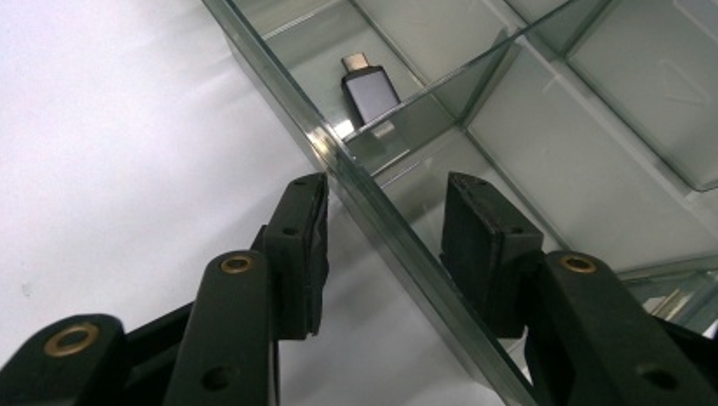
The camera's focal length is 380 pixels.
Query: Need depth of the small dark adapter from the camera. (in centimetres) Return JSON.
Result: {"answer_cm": 11.5}
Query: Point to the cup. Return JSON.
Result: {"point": null}
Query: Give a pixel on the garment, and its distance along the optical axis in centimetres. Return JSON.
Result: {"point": null, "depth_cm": null}
